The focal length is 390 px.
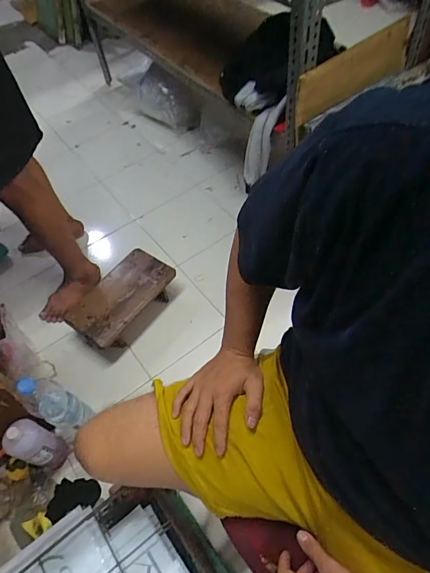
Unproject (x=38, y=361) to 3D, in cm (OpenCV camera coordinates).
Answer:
(-49.6, 21.1, 110.2)

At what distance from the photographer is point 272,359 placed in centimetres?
58.5

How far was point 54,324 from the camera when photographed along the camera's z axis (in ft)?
4.086

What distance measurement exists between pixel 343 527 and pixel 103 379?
82.0 centimetres

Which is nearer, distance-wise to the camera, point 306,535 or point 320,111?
point 306,535

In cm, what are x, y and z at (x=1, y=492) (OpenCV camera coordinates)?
(-52.6, 50.8, 96.4)

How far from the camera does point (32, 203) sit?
3.588 feet

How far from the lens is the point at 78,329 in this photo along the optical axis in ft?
3.691

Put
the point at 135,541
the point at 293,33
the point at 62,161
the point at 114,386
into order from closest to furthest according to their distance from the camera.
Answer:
the point at 135,541 → the point at 293,33 → the point at 114,386 → the point at 62,161

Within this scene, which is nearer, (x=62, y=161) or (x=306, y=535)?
(x=306, y=535)

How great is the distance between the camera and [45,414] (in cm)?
92.7

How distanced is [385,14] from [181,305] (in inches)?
70.12

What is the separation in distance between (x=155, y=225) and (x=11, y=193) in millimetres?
526

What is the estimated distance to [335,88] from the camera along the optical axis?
3.308 feet

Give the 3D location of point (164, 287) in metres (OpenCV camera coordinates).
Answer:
(-0.157, 0.002, 1.209)

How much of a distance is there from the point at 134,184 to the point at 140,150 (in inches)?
6.17

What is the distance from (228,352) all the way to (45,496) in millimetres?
725

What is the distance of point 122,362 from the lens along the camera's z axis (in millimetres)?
1149

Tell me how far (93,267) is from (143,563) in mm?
905

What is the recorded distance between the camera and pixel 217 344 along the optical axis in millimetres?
1210

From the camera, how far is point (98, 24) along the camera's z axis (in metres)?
1.825

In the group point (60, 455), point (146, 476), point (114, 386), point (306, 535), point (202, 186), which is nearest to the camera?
point (306, 535)

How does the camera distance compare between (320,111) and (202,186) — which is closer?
(320,111)
